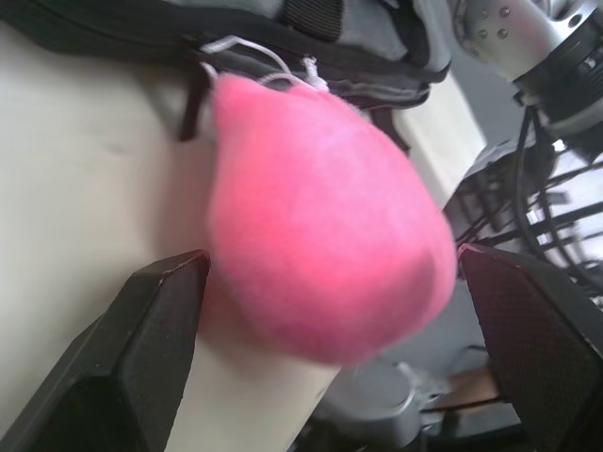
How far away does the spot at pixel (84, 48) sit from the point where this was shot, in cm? 9.8 cm
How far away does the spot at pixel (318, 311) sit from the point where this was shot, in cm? 8.0 cm
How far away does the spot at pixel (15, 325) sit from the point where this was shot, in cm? 7.1 cm
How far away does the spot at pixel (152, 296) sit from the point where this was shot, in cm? 6.7 cm
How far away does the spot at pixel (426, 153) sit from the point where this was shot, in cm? 34.4 cm
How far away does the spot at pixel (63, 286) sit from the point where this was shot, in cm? 7.9 cm
